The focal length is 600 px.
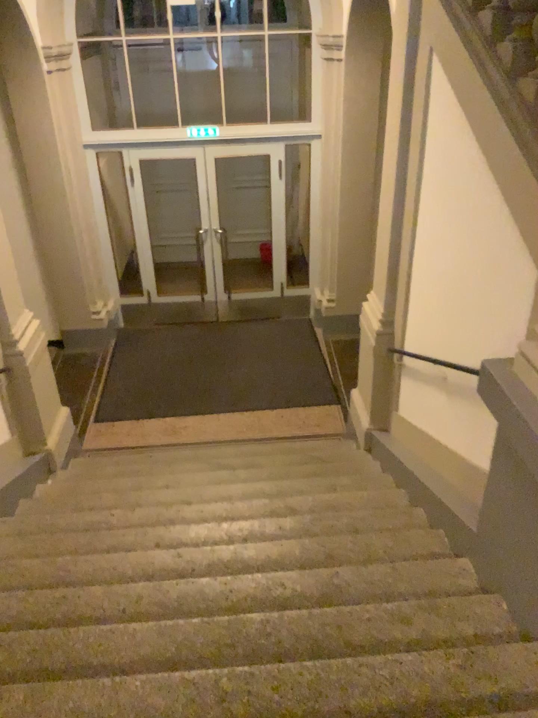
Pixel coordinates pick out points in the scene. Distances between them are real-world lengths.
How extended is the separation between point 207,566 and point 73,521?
1118 millimetres

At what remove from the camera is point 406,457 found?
4238mm

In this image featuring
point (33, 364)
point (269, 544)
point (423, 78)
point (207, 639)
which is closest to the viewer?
point (207, 639)

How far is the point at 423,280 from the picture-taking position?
3.78 metres

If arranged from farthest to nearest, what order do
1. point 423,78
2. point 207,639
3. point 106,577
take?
point 423,78 > point 106,577 > point 207,639

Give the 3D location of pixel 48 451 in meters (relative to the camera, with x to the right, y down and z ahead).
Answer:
(-1.75, 0.80, 4.77)

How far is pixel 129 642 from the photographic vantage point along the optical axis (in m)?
2.36

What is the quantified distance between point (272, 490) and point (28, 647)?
6.66ft

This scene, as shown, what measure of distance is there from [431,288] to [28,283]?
10.7ft

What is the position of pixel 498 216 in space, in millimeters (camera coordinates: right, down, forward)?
(1033, -604, 2678)

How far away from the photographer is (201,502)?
394 cm

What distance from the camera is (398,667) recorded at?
6.91 feet

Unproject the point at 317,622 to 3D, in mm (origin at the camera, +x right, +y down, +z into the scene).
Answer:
(197, 1094, 2416)

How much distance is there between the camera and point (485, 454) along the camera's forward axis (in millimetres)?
3066

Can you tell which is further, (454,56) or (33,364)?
(33,364)

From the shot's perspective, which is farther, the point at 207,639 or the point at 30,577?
the point at 30,577

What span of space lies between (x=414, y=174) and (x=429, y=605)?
2.54m

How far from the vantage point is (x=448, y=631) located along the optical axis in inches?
91.1

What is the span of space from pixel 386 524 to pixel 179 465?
2.01 meters

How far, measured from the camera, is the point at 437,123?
3.32m

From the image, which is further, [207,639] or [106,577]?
[106,577]

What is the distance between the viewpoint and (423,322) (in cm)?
383

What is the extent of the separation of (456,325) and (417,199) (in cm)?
94
